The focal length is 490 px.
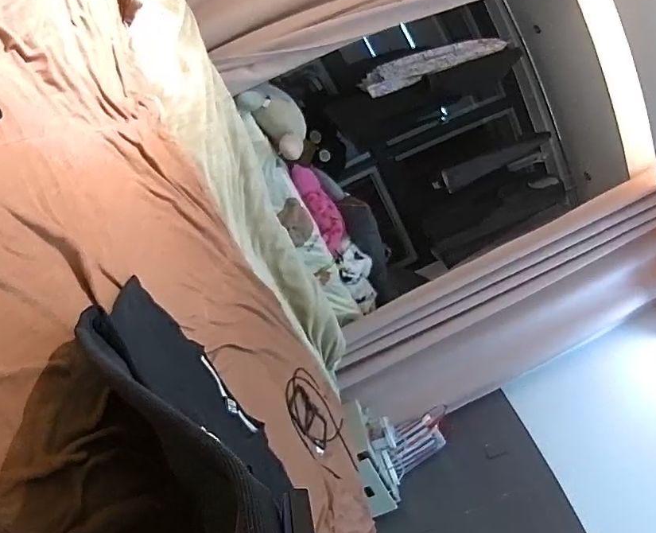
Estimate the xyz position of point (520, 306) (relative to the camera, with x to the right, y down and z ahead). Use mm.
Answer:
(898, 153, 2149)

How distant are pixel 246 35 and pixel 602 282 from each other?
6.255 feet

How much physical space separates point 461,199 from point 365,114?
0.67 m

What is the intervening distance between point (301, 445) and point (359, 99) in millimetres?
1667

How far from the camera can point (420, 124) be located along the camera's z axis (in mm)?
2607

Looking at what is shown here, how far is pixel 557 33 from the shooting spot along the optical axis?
206.9cm

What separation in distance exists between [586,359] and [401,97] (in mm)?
1584

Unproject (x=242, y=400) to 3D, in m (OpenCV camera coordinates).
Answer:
(-0.145, 0.229, 0.804)

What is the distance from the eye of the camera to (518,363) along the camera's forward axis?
2.29 meters

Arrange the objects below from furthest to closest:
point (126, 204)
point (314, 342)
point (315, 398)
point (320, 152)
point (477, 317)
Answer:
1. point (320, 152)
2. point (477, 317)
3. point (314, 342)
4. point (315, 398)
5. point (126, 204)

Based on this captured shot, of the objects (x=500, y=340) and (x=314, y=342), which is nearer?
(x=314, y=342)

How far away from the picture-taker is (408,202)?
289.6 cm

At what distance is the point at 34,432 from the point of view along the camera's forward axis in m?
0.30

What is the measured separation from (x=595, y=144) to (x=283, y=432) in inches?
89.43

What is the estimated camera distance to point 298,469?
0.91 meters

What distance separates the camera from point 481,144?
266.2 centimetres

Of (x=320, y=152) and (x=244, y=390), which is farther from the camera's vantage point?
(x=320, y=152)

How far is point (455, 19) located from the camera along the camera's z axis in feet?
8.91

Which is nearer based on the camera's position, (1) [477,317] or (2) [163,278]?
(2) [163,278]

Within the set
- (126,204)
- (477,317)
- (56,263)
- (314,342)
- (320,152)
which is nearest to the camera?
(56,263)

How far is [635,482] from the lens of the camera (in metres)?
1.60

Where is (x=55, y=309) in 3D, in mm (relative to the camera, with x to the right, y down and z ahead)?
(-260, 32, 416)

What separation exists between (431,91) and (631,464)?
6.025 ft
